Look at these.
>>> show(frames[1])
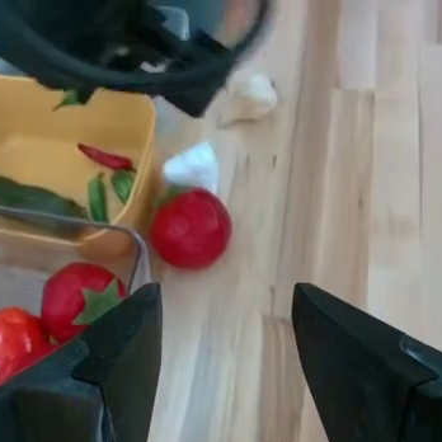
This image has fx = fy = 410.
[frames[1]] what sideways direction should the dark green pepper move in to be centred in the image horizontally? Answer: right
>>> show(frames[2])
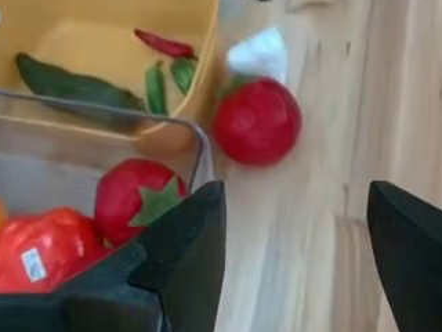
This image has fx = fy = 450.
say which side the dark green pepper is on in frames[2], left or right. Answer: left
